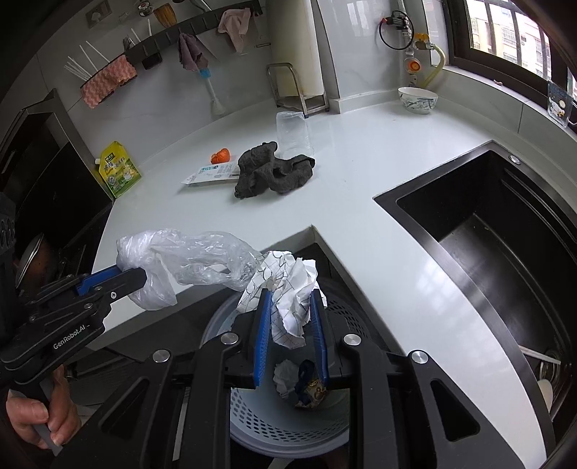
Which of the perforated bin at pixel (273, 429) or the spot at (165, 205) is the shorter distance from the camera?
the perforated bin at pixel (273, 429)
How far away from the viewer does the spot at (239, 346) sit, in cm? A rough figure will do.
7 cm
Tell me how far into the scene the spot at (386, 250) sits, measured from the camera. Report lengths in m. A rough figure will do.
0.24 m
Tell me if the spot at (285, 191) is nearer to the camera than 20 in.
yes
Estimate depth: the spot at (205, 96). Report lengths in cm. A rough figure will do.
56 cm
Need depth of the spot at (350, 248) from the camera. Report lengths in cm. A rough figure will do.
25 cm
